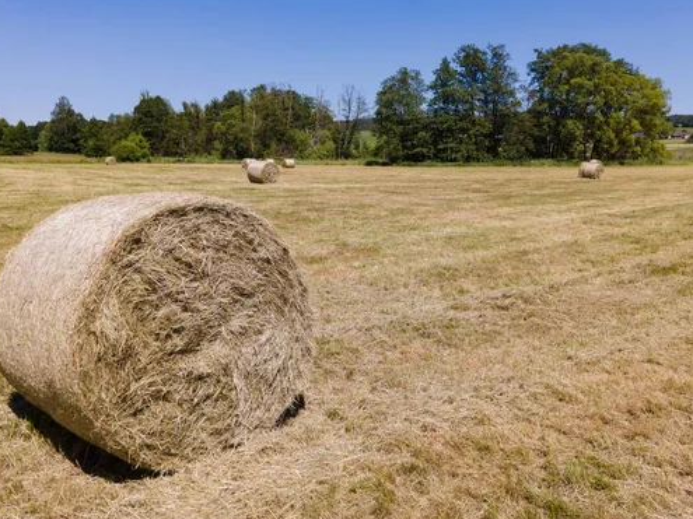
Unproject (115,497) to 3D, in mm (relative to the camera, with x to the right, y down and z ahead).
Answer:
(-1562, 1606, 3650)

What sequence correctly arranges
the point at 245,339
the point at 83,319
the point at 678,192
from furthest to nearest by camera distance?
the point at 678,192 > the point at 245,339 > the point at 83,319

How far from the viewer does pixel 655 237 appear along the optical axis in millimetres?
13022

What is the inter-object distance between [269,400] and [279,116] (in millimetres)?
76034

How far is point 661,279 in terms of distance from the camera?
30.4ft

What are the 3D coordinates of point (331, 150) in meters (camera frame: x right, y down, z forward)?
(-2.28, -16.02, 78.05)

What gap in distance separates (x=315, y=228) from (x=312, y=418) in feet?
31.7

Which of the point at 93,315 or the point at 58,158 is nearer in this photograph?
the point at 93,315

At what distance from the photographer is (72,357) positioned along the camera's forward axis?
3498 mm

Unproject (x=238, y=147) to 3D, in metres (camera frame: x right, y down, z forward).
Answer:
(-15.08, -15.68, 74.24)

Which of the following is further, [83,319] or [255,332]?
[255,332]

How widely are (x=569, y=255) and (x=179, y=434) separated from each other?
9341 millimetres

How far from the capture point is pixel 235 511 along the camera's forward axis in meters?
3.50

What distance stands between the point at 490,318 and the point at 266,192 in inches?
681

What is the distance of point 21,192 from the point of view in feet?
69.9

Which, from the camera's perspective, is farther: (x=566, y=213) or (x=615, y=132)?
(x=615, y=132)

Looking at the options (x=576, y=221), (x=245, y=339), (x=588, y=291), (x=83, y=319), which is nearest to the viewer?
(x=83, y=319)

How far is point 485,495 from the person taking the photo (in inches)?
144

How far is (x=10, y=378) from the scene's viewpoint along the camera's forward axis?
4146 millimetres

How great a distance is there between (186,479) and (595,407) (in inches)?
139

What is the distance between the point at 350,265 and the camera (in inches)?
402

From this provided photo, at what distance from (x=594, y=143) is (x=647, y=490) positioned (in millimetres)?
61039

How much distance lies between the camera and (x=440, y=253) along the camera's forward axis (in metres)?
11.2
